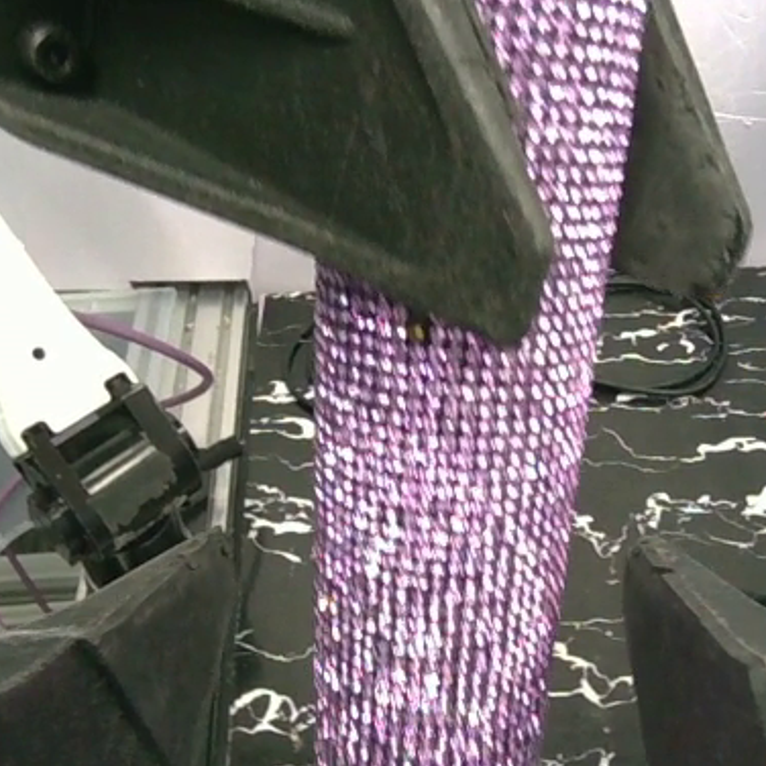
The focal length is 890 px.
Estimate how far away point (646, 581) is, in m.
0.122
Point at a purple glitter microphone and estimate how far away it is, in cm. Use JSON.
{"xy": [451, 414], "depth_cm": 10.9}
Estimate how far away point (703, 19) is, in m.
0.626
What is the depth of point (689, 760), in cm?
9.9
